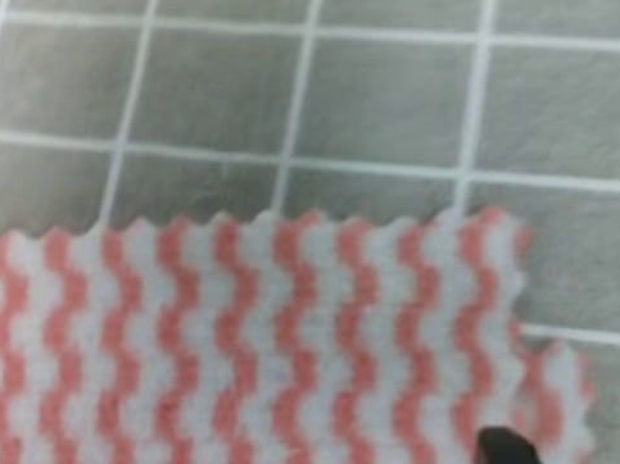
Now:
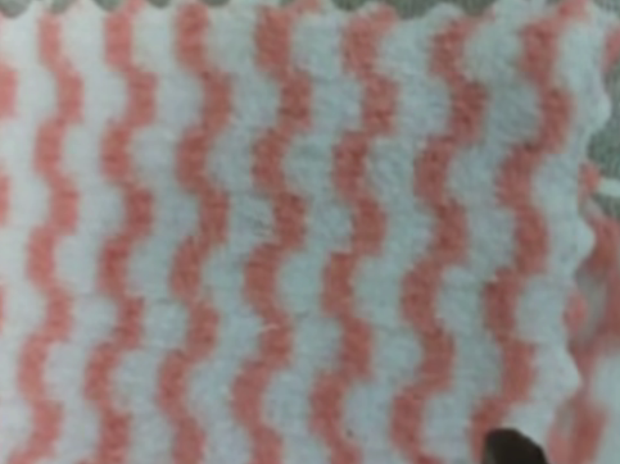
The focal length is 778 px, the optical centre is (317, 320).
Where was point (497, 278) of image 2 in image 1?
[461, 402]
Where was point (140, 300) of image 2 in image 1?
[189, 440]
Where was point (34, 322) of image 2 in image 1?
out of view
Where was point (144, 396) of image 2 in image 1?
out of view
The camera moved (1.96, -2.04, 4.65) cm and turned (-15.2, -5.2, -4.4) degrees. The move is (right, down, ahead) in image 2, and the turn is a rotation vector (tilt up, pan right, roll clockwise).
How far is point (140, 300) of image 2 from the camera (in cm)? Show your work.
In image 1: (189, 440)
Lens distortion: small
With the camera's turn undone = (189, 440) rotated by (15.2, 5.2, 4.4) degrees = (261, 225)
Parallax in x = 261 - 140 = 121 px
Pixels from centre = 261 - 317 = -56 px
Depth = (focal length * move right - pixels from centre * move ahead) / parallax = (778 * 1.96 - (-56) * 4.65) / 121 = (1524.88 - (-260.4)) / 121 = 1785.28 / 121 = 14.8 cm
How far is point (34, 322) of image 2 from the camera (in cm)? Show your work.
In image 1: out of view, so can't triangulate
Depth by eye ≈ 15.2 cm
